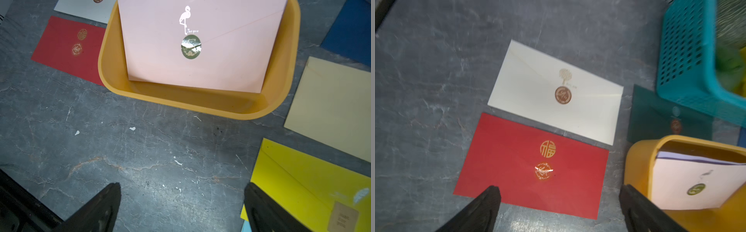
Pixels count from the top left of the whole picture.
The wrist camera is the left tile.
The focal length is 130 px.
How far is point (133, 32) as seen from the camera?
20.2 cm

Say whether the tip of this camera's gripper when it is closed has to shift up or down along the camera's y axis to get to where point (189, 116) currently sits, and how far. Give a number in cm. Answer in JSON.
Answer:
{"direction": "up", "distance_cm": 5.0}

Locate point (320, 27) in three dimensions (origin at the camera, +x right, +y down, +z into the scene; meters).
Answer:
(0.214, -0.127, 0.200)

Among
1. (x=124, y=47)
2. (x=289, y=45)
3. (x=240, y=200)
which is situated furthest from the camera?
(x=124, y=47)

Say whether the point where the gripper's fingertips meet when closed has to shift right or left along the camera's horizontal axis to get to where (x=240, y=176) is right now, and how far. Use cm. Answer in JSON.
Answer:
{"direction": "right", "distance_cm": 8.5}

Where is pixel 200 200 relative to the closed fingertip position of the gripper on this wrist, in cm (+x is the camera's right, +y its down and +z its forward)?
(2.8, 6.8, 10.0)

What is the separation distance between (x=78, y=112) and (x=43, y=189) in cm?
15.1

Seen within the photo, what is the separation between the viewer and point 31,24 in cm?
32.2

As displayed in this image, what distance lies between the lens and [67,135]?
0.837ft

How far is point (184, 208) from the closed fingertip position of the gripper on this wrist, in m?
0.131

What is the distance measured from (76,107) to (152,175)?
7.88 inches

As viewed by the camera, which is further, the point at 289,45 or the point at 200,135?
the point at 200,135

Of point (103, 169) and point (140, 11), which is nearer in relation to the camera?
point (140, 11)

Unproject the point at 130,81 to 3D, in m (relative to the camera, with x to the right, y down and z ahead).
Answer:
(-0.095, -0.059, 0.241)

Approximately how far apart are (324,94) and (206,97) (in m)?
0.168

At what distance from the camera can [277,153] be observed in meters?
0.185

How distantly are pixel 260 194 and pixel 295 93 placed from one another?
0.183 meters

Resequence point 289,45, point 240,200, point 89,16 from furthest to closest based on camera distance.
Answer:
point 89,16
point 240,200
point 289,45

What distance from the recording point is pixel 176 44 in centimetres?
19.3

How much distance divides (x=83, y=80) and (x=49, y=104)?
0.294 ft

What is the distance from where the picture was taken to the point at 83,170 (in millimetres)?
238

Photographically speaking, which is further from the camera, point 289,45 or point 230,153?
point 230,153

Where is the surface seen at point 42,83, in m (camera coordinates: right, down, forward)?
(-0.308, -0.067, 0.287)

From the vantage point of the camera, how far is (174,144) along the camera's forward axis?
0.705 feet

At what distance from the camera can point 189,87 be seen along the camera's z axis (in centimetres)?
22.0

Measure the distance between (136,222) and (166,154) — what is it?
0.360 feet

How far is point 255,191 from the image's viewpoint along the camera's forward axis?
83mm
